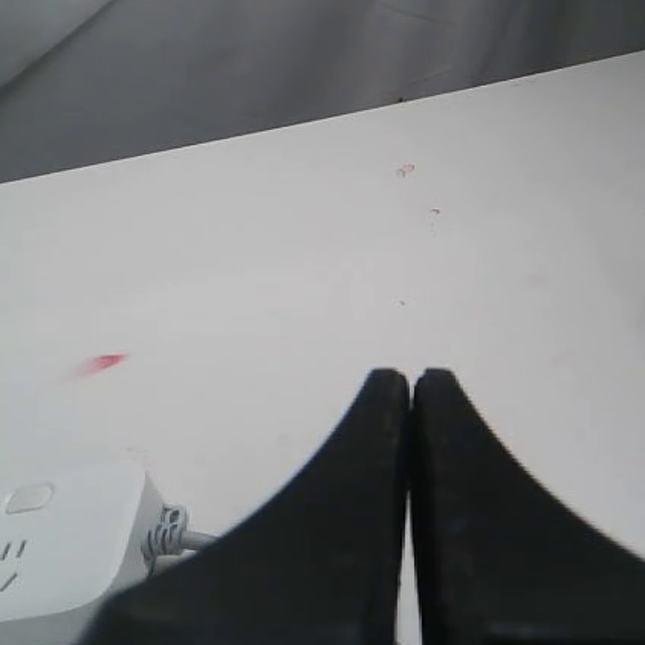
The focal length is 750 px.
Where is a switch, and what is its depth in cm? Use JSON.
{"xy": [29, 497], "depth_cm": 32.2}
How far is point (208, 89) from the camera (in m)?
0.929
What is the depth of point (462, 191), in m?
0.530
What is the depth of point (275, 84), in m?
0.941
